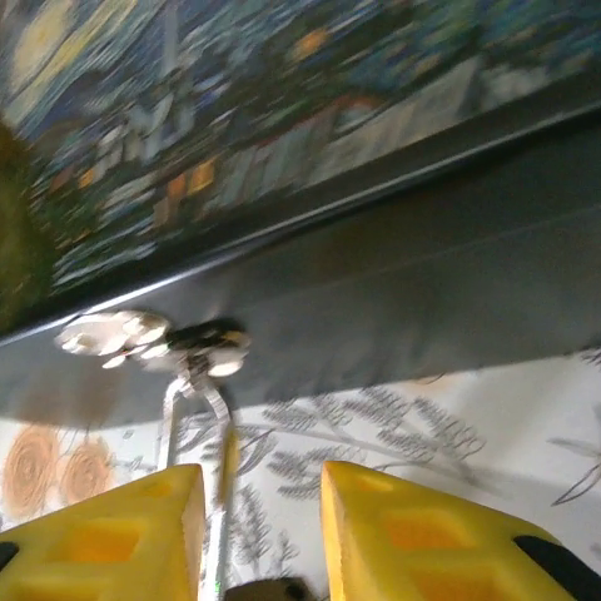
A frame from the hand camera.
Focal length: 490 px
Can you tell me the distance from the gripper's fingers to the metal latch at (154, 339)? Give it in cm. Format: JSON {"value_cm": 3.5}
